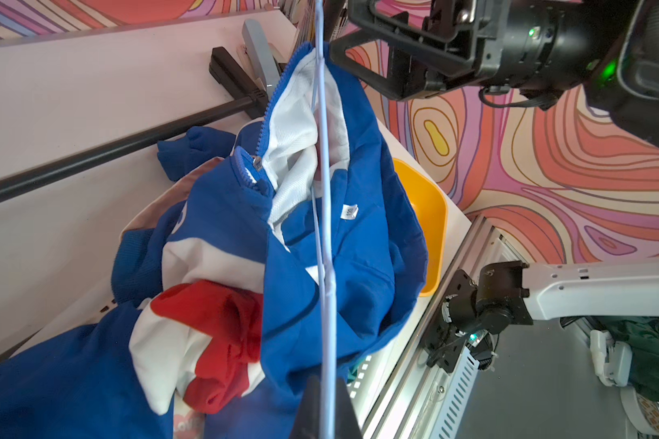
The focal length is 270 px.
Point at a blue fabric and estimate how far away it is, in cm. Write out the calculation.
Position in the image: (204, 144)
Edge pixels: (161, 164), (227, 132)
Span in pixels = √((227 − 161)² + (164 − 132)²) = 73 px
Physical span ≈ 10.6 cm
Distance = focal length × physical span ÷ span in pixels = 270 × 10.6 ÷ 73 = 39.2 cm
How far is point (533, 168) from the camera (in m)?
0.58
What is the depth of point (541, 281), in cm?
37.3
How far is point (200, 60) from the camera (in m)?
0.52
